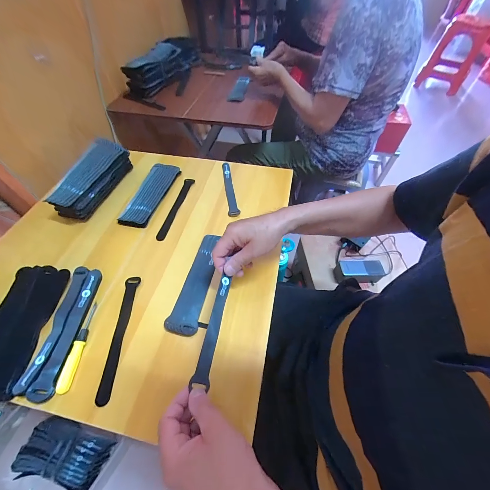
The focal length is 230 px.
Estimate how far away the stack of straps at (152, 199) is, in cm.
56.1
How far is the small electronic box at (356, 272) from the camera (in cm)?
70.8
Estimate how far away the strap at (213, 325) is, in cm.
33.7
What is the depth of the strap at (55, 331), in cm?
37.4
